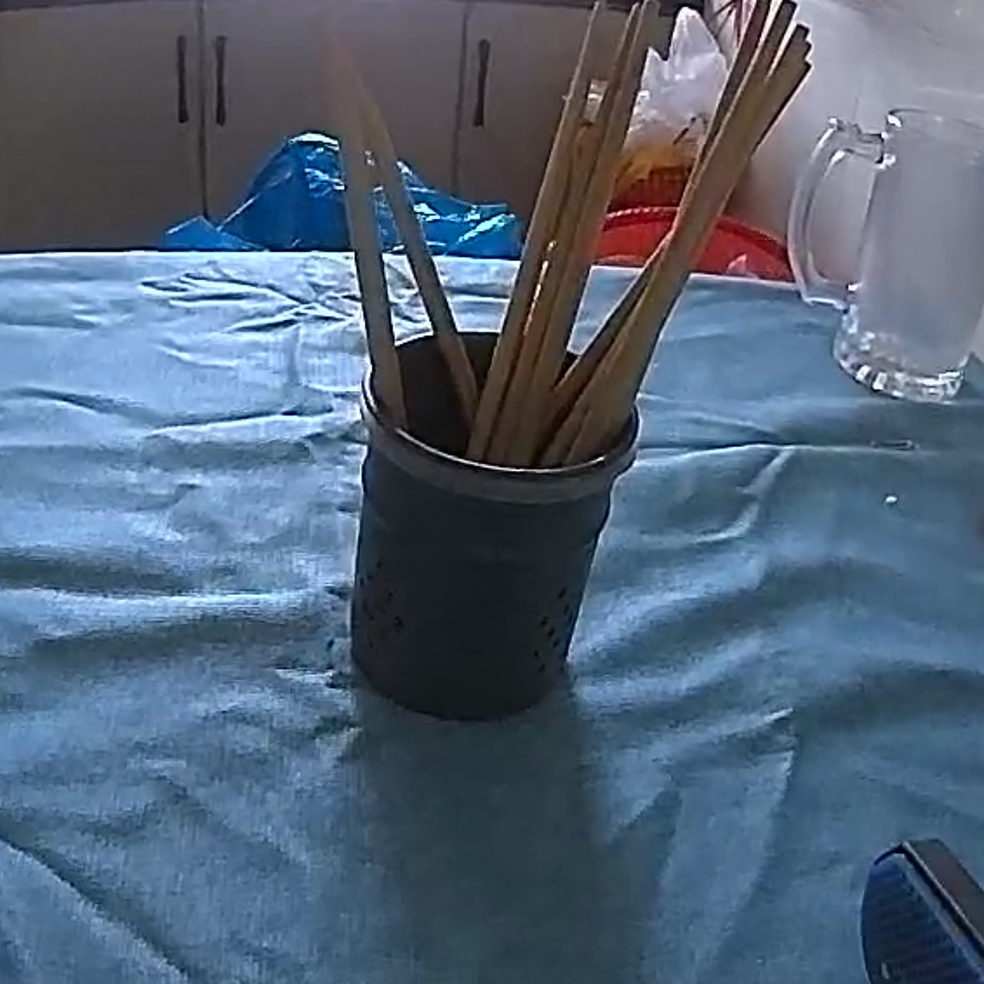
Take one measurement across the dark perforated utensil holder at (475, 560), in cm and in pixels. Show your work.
True size ≈ 7.2 cm
Edge pixels: (362, 504), (588, 578)
Size in the image = √((588 − 362)² + (578 − 504)²) = 238 px
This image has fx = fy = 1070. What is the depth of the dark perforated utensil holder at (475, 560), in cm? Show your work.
Depth = focal length × true size / size in the image = 1070 × 7.2 / 238 = 32.4 cm
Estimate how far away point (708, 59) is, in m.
1.182
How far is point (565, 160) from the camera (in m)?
0.324
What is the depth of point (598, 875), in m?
0.300
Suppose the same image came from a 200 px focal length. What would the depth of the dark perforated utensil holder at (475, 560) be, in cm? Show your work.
Depth = focal length × true size / size in the image = 200 × 7.2 / 238 = 6.1 cm
